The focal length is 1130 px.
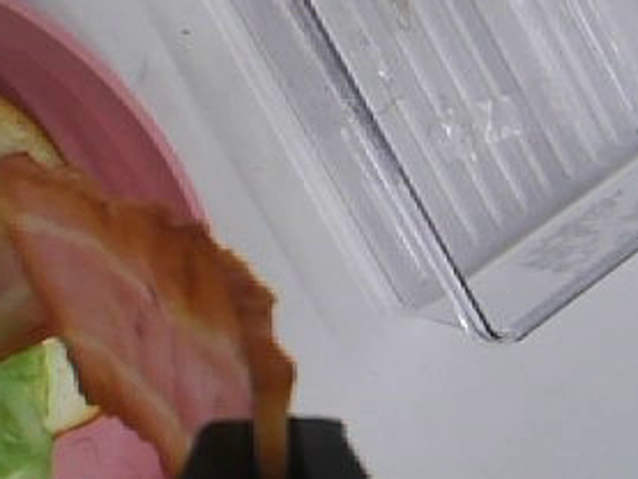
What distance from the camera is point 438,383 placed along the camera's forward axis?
36.7cm

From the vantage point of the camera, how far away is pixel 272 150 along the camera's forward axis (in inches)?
13.61

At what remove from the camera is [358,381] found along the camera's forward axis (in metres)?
0.35

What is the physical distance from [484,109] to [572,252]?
0.06 m

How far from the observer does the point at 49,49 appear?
0.944 feet

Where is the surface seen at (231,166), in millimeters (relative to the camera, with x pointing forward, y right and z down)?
(340, -26, -22)

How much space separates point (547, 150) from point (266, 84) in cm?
10.3

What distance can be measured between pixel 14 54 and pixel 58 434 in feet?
0.32

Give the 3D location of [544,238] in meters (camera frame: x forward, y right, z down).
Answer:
(0.374, 0.073, -0.001)

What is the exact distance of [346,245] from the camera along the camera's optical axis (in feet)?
1.17

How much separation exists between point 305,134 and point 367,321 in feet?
0.20

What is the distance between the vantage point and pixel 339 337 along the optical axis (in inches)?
13.88

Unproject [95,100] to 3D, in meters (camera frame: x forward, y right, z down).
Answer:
(0.295, -0.059, -0.037)

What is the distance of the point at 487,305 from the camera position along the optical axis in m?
0.34

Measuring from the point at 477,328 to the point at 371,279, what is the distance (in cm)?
5.2

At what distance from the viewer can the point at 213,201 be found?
1.106 ft

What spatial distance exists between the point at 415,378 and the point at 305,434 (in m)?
0.25

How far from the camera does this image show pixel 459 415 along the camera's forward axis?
0.37 meters
